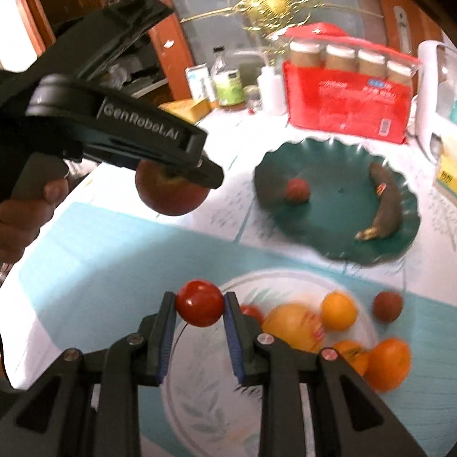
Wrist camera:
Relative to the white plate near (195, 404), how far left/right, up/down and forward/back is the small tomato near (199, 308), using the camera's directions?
0.1 in to the right, then 4.2 in up, then 1.6 in back
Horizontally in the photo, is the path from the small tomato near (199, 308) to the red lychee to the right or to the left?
Right
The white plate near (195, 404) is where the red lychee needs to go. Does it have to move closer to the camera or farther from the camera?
Closer
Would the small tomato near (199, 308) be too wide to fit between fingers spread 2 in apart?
No
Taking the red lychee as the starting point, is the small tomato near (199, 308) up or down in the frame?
Down
